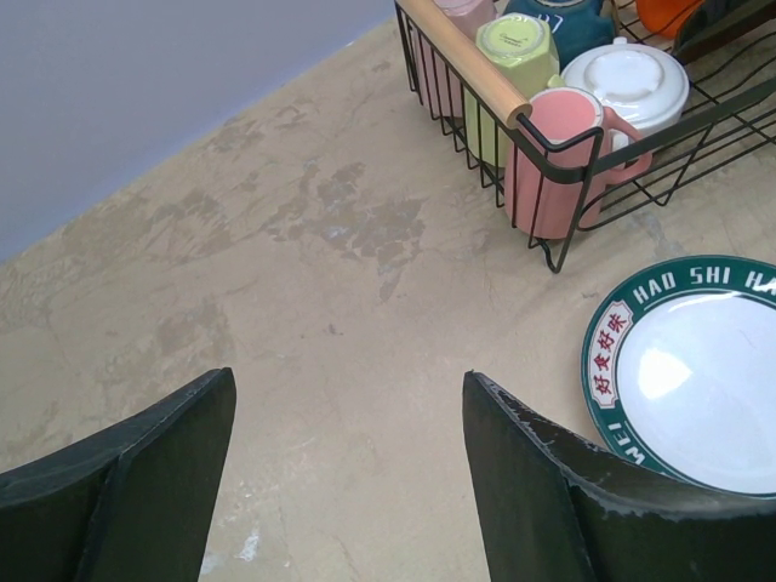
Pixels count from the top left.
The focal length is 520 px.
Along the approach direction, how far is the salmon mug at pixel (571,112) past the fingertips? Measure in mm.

271 millimetres

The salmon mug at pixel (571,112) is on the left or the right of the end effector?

Right

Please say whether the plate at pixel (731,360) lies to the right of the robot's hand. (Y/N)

Y

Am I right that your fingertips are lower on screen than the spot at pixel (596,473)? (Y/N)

N

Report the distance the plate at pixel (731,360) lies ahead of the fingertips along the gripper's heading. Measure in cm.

14.0 centimetres

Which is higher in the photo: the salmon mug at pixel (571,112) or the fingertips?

The salmon mug at pixel (571,112)

